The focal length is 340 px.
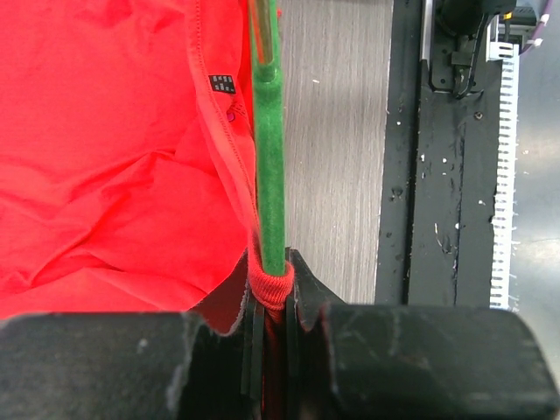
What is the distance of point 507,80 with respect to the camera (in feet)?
1.477

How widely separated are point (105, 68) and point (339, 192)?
351 millimetres

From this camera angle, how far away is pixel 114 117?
449 millimetres

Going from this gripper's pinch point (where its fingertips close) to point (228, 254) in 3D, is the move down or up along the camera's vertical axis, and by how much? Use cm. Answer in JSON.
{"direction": "down", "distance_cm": 3.5}

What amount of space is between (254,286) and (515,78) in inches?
20.38

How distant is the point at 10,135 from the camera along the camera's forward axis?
1.473ft

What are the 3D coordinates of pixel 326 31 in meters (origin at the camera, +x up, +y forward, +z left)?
(0.242, 0.460, -0.062)

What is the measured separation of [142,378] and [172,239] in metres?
0.421

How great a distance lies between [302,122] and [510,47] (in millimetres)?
297

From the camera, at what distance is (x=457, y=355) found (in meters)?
0.032

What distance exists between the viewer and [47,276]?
43.0 centimetres

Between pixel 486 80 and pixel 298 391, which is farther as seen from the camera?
pixel 486 80

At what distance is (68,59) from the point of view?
1.488 feet

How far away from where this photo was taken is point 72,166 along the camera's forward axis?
443 mm

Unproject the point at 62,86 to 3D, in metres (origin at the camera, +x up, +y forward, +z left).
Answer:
(0.167, 0.453, 0.291)

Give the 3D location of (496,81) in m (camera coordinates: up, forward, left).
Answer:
(0.172, 0.449, -0.285)

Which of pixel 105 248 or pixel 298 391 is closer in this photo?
pixel 298 391

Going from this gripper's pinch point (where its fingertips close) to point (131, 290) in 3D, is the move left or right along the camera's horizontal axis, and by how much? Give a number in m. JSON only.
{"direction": "left", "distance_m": 0.179}

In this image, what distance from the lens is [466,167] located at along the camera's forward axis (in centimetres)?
44.3

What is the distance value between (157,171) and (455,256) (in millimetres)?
396

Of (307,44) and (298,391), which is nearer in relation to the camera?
(298,391)

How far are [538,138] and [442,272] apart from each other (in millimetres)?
218

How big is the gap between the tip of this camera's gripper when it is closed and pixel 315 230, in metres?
0.298

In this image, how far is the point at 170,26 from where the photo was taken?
45.5 cm

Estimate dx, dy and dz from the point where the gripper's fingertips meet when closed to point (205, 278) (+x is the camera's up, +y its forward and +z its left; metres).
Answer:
(-0.065, 0.278, 0.091)
